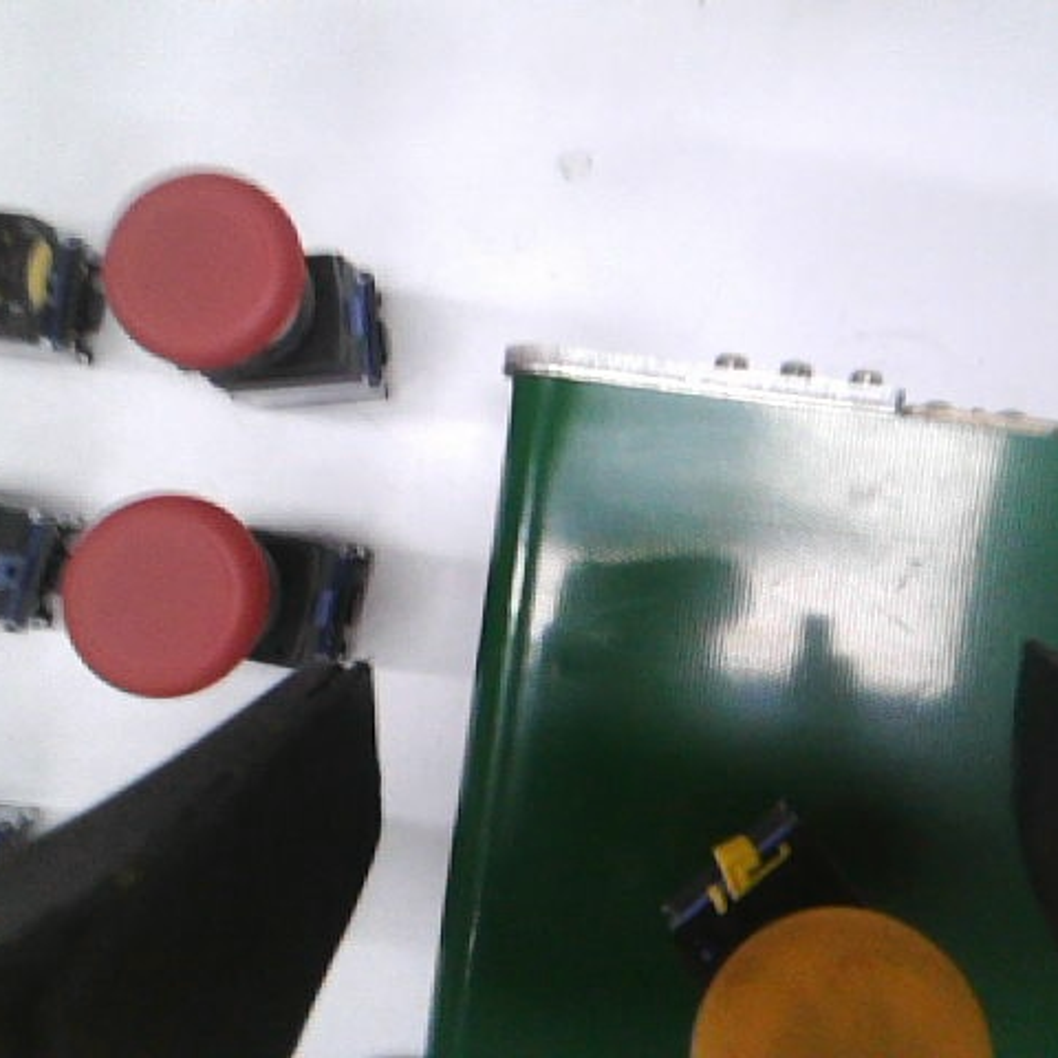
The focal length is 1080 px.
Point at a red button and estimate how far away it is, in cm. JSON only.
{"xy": [166, 589], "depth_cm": 20.6}
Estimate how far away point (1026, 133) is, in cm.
29.7
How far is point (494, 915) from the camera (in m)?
0.207
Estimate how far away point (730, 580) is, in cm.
21.5
